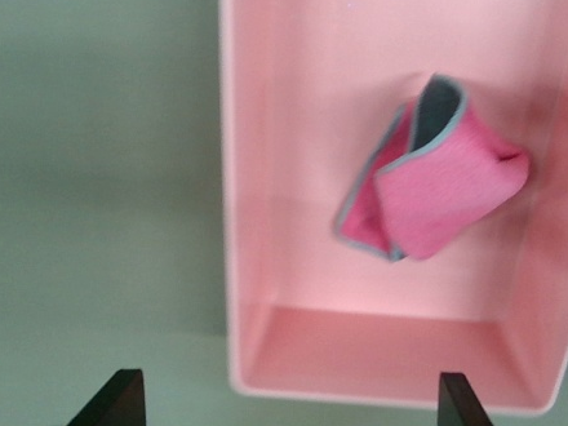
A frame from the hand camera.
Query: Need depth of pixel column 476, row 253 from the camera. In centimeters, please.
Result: ~42.1 centimeters.
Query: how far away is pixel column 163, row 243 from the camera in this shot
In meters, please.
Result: ~0.455 meters.
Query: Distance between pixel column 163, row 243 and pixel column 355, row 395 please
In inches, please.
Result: ~8.3 inches.
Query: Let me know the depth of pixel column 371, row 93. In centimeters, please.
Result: ~37.6 centimeters.
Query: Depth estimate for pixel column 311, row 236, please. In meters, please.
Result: ~0.435 meters.
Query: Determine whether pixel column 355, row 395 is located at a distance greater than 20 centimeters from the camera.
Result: Yes.
